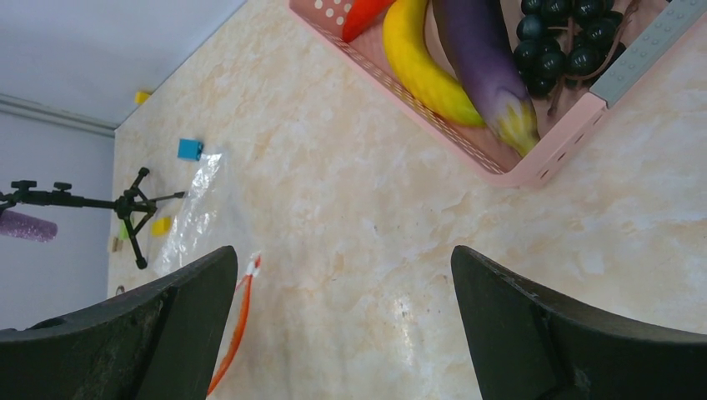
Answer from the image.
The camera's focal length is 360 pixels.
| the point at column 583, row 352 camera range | 6.6 cm. |
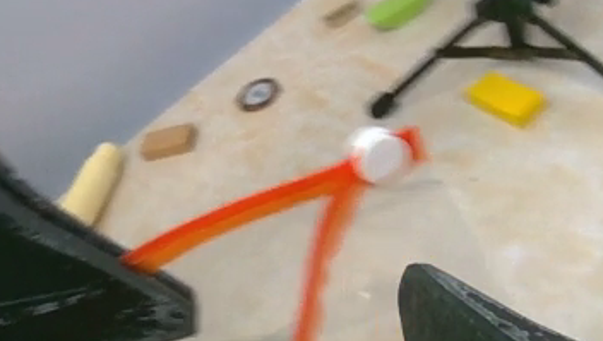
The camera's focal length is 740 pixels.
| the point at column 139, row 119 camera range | 76.9 cm. |
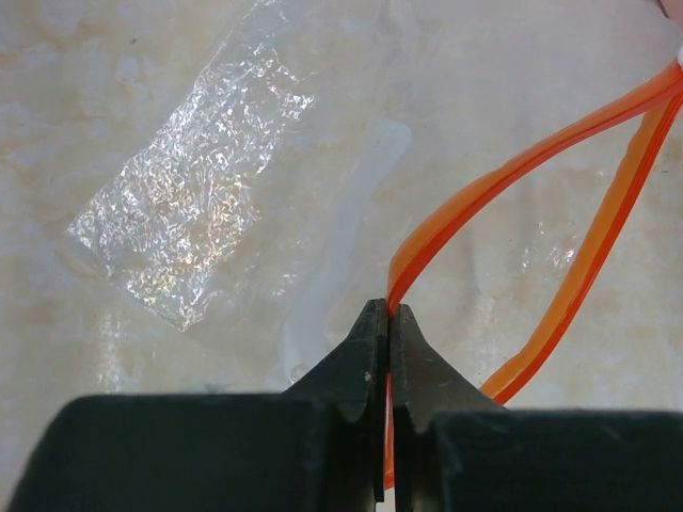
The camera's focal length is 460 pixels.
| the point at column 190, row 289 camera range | 28.2 cm. |
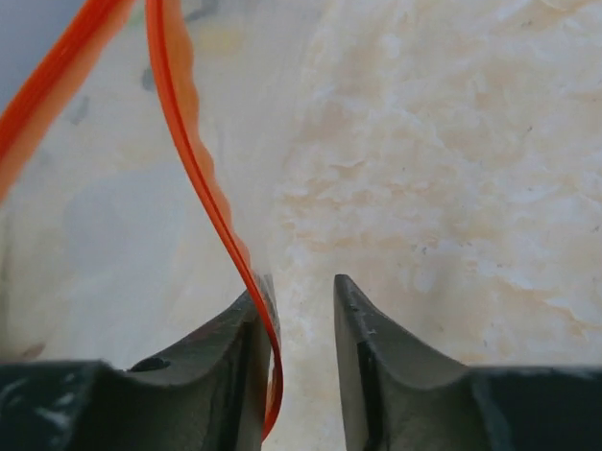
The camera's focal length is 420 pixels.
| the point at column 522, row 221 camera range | 24.7 cm. |
